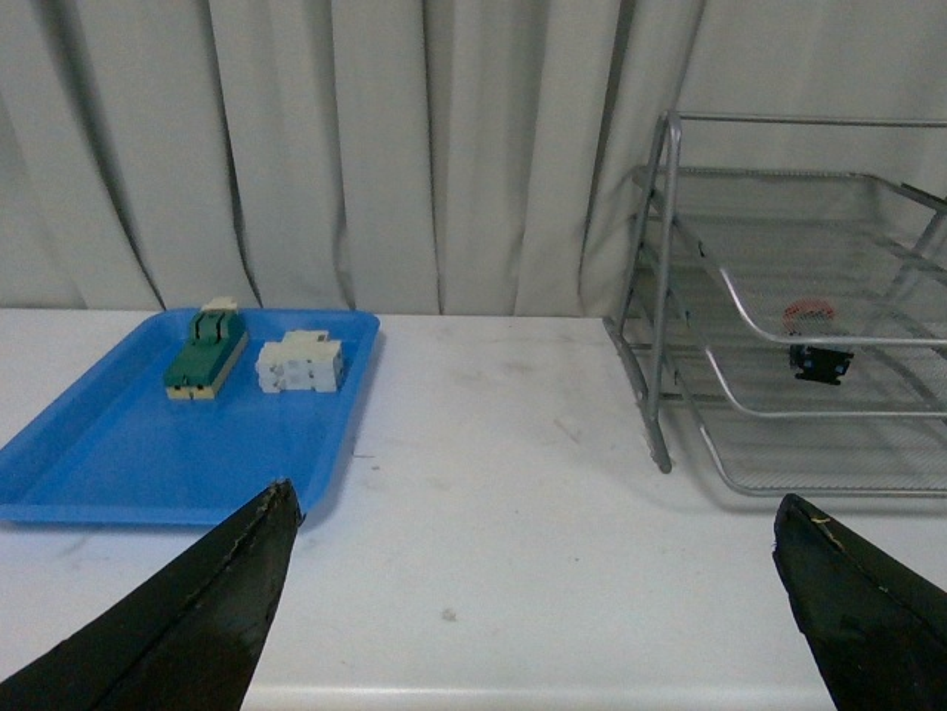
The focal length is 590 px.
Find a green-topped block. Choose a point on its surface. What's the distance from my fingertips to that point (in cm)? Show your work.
Where the fingertips would meet: pixel (525, 488), depth ≈ 10.2 cm
Green-topped block: pixel (204, 353), depth ≈ 59.1 cm
Forward = object depth - fingertip depth = 59.1 - 10.2 = 48.9 cm
Right of the fingertips ≈ -27.8 cm
Down from the fingertips ≈ -3.2 cm
Distance = √(forward² + right² + down²) = √(48.9² + (-27.8)² + (-3.2)²) = 56.3 cm
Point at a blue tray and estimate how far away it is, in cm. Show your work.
Position in the image: (105, 443)
Opposite edges: (34, 417), (351, 417)
Span in the image = 351 - 34 = 317 px
Real span ≈ 26.7 cm
Depth = focal length · real span / span in the image = 590 · 26.7 / 317 = 49.7 cm
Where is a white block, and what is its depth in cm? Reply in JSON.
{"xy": [299, 365], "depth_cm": 57.1}
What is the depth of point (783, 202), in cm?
64.5
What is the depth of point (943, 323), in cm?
49.5
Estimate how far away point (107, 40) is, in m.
0.56
